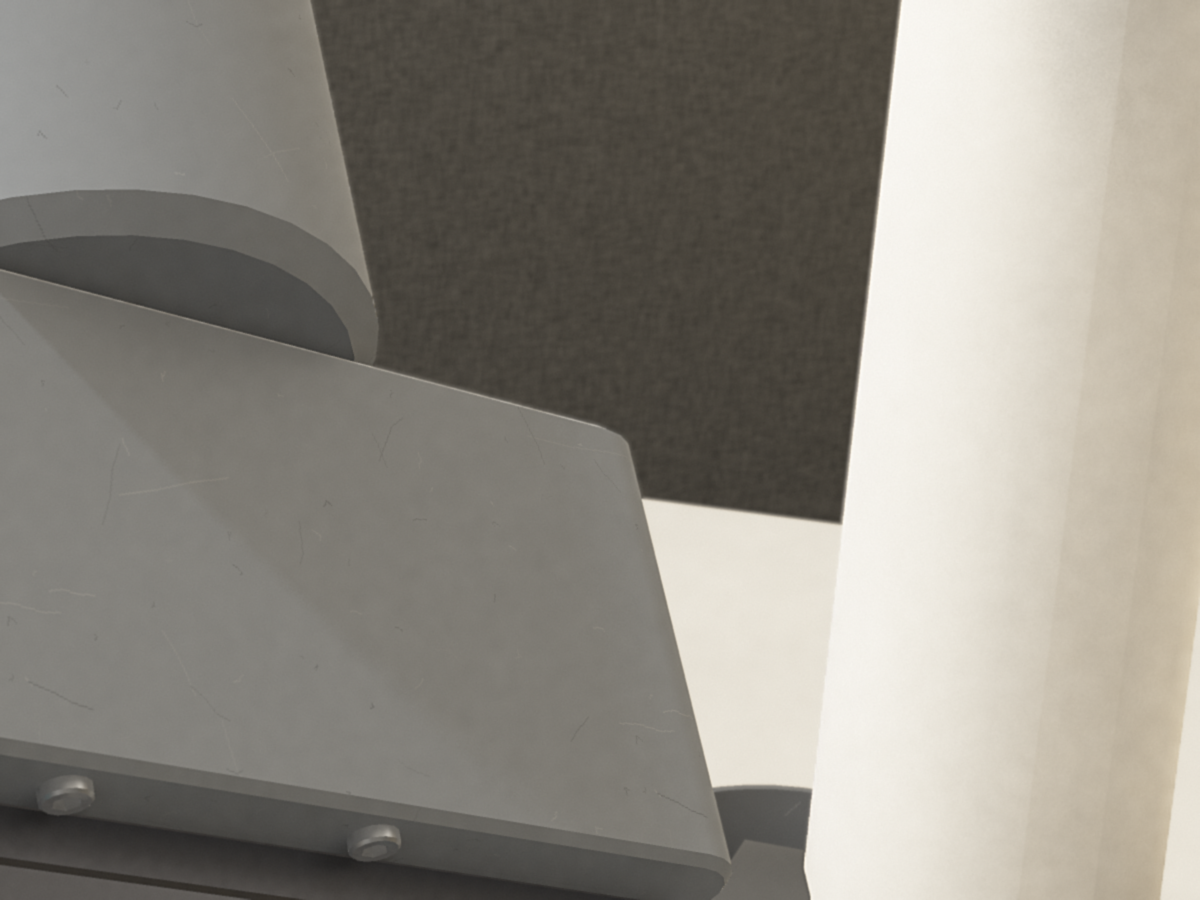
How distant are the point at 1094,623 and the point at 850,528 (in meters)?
0.050

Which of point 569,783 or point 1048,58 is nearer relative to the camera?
point 569,783

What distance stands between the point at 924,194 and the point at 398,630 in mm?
311

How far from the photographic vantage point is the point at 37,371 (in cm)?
33.5

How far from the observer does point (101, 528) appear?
330mm

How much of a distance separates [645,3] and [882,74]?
0.295 m

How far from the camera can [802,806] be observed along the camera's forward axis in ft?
3.460

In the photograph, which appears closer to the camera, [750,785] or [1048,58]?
[1048,58]

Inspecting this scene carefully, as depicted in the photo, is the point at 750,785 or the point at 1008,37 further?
the point at 750,785

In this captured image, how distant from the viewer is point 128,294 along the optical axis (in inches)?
13.71

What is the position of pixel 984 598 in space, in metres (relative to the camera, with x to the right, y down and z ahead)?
(0.067, 0.026, 0.645)

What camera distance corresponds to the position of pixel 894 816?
65.8cm

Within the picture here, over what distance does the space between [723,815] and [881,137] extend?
2.810m

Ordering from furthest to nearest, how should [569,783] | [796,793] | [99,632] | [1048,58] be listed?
[796,793]
[1048,58]
[569,783]
[99,632]

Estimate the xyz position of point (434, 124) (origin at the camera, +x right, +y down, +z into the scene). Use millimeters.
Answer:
(-159, -313, 3573)

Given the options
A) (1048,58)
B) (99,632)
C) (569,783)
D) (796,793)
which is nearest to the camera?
(99,632)

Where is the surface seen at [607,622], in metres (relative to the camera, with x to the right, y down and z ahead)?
(0.001, 0.017, 0.371)

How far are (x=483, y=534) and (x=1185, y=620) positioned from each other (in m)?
0.320

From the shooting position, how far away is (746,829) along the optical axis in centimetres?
105.6

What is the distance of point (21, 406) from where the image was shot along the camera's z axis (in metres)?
0.331

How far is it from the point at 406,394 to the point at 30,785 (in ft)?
0.224

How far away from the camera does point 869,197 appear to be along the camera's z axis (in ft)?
12.585

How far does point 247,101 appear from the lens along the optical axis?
0.353 metres
